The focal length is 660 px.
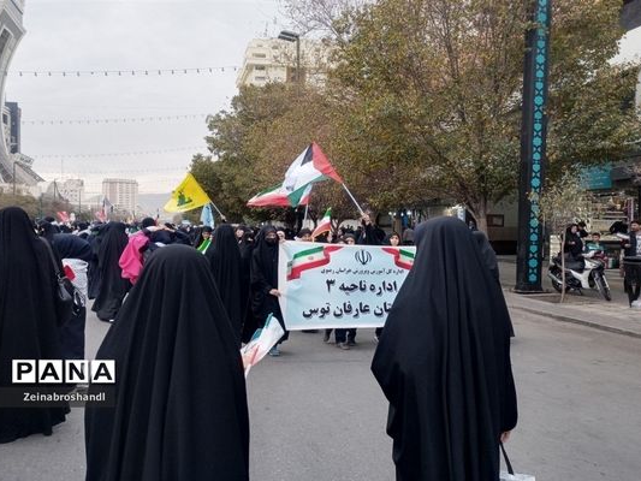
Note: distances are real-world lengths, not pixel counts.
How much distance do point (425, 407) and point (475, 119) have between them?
47.9 feet

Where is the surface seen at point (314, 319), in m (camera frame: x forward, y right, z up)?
(8.69, -0.08, -1.04)

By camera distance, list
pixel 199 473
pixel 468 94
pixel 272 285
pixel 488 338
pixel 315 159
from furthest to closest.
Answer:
pixel 468 94 → pixel 315 159 → pixel 272 285 → pixel 488 338 → pixel 199 473

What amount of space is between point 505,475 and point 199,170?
49150 millimetres

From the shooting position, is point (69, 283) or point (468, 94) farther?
point (468, 94)

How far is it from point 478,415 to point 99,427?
1.57 meters

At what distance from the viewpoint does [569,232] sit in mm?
15116

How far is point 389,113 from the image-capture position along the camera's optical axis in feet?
52.3

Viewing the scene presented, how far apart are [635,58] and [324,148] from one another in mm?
10347

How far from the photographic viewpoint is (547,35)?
15.1 meters

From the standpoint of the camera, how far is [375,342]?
9.42 meters

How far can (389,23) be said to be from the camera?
16352 mm

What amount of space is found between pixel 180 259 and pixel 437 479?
141cm

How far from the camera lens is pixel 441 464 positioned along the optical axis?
110 inches

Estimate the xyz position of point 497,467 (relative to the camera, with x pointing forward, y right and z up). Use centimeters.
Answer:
(283, 76, -97)

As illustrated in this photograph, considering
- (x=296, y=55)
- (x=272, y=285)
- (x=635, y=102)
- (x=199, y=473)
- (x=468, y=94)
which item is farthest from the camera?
(x=296, y=55)

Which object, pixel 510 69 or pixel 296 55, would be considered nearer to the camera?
pixel 510 69

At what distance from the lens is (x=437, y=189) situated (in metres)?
20.7

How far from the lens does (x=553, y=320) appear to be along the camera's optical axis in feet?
39.8

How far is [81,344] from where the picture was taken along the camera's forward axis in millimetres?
6195

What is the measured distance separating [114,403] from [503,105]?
54.6 ft

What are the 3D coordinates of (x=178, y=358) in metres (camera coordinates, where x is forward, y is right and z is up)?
(2.45, -0.53, -0.44)

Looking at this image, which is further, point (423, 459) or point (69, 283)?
point (69, 283)
